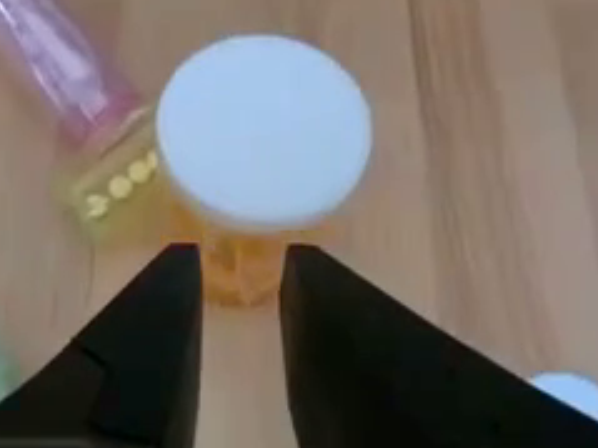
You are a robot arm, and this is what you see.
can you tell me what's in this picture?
a dark two-fingered gripper is close to a see-through orange bottle with a big pale lid on a wooden surface, with a pinkish-purple item and a yellowish see-through one holding small round yellow pieces off to the left.
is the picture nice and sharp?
no, it's fairly blurry and low in detail, though the scene is bright enough to make out the main things.
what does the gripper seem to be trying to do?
it looks like it's lining up to grab the orange bottle with the pale lid.
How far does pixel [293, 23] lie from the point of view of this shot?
around 262 mm
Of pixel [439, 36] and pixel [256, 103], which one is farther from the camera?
pixel [439, 36]
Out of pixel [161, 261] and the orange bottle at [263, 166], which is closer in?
pixel [161, 261]
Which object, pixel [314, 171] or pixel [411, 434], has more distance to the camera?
pixel [314, 171]
